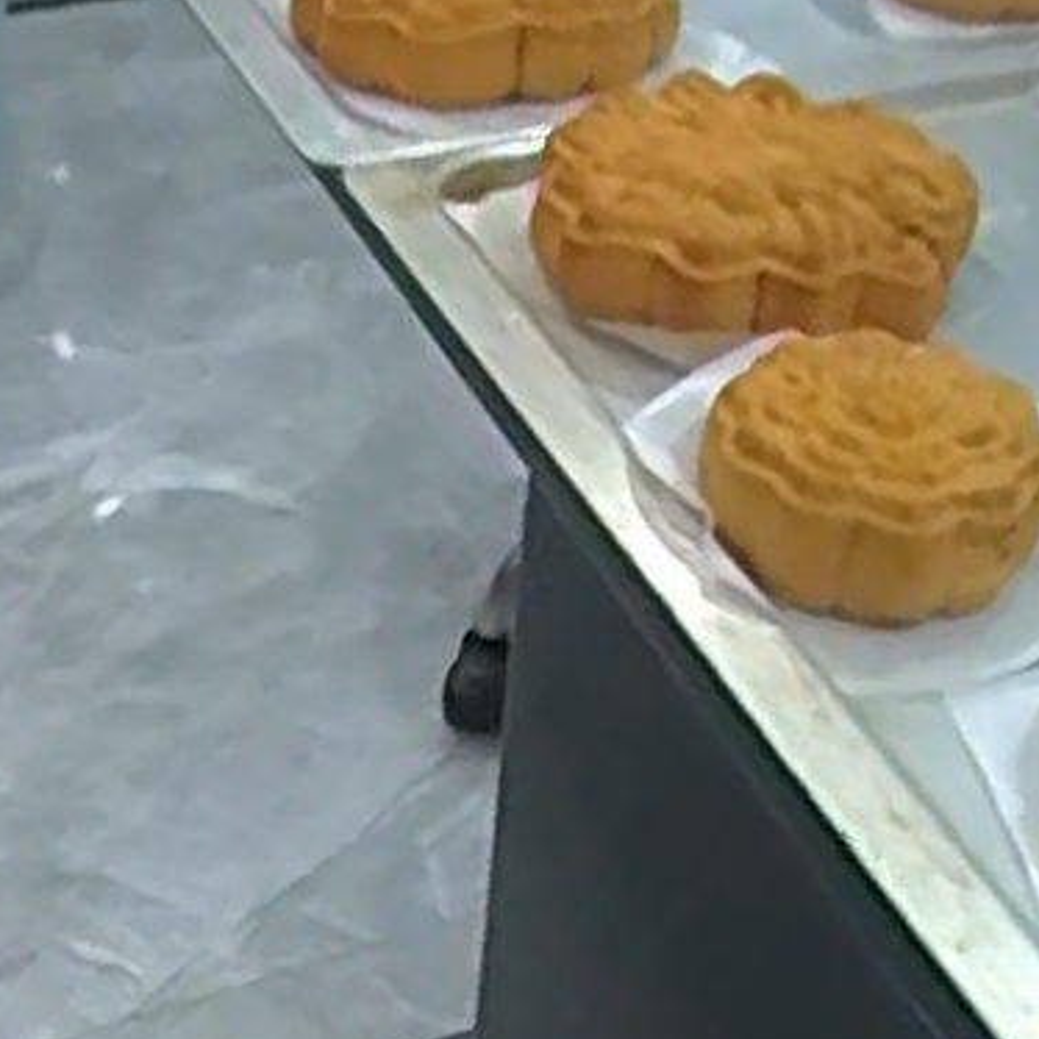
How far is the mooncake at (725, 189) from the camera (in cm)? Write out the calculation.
Edge pixels: (533, 198), (977, 215)
Real span ≈ 9.4 cm
Apparent span = √((977 − 533)² + (215 − 198)²) = 444 px
Focal length ≈ 2010 px
Depth = focal length × real span ÷ apparent span = 2010 × 9.4 ÷ 444 = 42.6 cm
